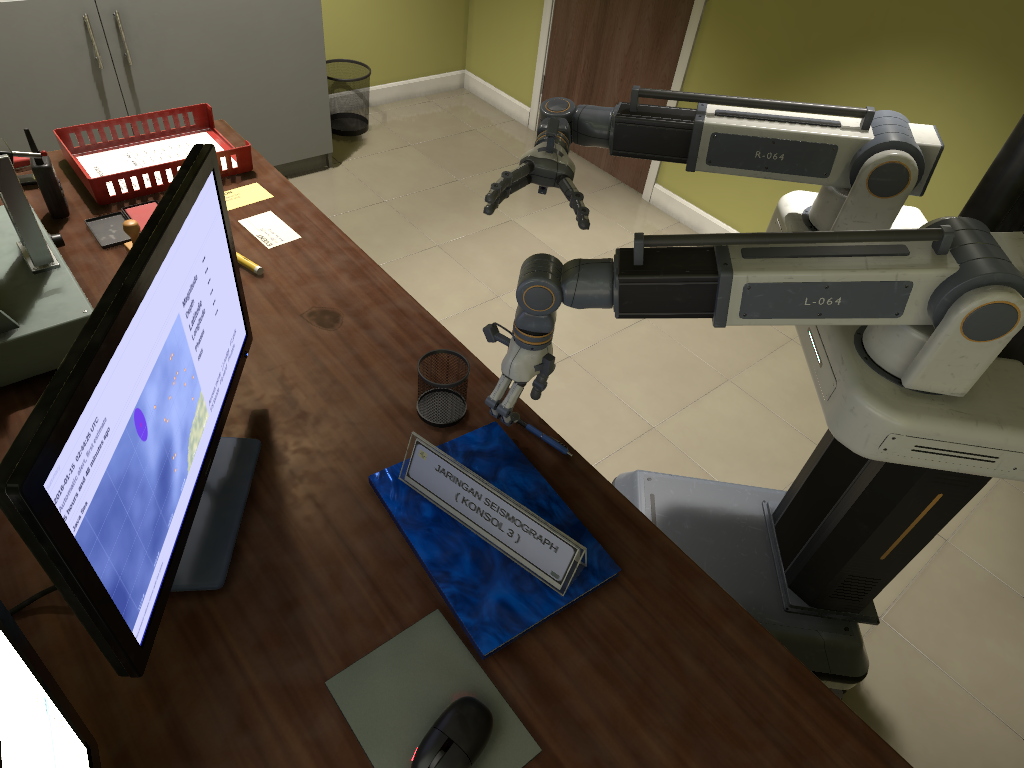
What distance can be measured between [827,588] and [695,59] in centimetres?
223.2

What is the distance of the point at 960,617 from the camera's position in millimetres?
1808

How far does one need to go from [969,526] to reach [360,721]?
78.86 inches

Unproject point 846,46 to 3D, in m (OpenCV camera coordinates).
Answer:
(1.148, -1.158, 2.322)

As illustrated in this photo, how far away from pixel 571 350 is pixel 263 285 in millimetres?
1311

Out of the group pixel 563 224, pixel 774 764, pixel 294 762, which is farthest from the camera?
pixel 563 224

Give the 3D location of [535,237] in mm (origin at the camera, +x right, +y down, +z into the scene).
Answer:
(101, -632, 2917)

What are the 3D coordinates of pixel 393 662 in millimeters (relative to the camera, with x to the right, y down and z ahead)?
(-142, 335, 813)

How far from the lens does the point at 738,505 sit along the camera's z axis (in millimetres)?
1666

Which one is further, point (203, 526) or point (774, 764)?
point (203, 526)

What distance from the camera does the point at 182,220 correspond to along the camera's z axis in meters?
0.75

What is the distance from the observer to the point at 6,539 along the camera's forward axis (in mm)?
874

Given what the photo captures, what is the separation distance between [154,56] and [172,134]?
1009 millimetres

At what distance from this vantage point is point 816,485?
1429mm

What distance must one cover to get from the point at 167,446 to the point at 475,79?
3632mm

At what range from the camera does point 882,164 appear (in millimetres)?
1011

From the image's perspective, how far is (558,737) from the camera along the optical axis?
0.78 metres

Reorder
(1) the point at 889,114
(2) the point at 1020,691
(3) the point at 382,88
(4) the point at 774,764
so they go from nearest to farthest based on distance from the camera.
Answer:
(4) the point at 774,764
(1) the point at 889,114
(2) the point at 1020,691
(3) the point at 382,88

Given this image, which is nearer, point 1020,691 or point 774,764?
point 774,764

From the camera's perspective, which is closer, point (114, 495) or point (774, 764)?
point (114, 495)

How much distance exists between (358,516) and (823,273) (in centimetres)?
68.7

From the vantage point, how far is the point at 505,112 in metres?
3.79

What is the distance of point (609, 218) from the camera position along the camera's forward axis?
310.0 centimetres
